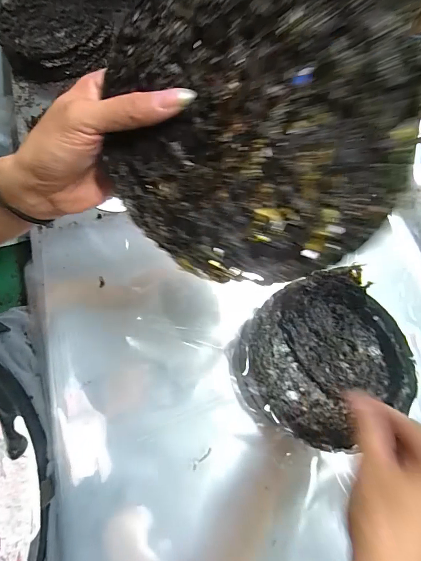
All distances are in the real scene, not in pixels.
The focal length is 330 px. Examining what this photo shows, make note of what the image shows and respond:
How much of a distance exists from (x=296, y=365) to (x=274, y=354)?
2.9cm

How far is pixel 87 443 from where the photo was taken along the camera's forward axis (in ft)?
1.662

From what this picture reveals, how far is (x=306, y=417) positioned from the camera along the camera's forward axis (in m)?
0.431

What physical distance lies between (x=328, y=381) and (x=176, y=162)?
33.9 cm

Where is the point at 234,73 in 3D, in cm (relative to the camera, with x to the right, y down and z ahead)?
(1.5, -12.6, 18.7)

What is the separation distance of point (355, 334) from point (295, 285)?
0.346ft

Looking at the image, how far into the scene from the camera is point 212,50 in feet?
0.601

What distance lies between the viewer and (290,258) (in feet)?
0.750

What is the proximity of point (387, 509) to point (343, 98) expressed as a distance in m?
0.262

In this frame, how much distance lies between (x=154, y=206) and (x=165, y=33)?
0.109 metres

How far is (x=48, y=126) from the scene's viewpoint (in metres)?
0.187

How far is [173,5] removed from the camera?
0.174m

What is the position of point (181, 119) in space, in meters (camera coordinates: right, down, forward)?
(-0.019, -0.105, 0.202)

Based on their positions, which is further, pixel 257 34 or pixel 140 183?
pixel 140 183

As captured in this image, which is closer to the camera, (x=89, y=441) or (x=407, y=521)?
(x=407, y=521)

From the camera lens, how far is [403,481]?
0.852ft

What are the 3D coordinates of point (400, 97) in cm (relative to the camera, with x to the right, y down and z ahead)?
(10.9, -10.7, 19.1)

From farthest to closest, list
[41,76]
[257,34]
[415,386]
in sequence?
1. [41,76]
2. [415,386]
3. [257,34]

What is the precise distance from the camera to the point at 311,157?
8.07 inches

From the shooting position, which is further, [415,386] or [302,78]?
[415,386]

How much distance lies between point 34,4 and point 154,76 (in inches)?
24.56

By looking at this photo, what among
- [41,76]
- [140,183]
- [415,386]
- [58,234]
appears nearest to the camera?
[140,183]

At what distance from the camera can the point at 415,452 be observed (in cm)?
27.8
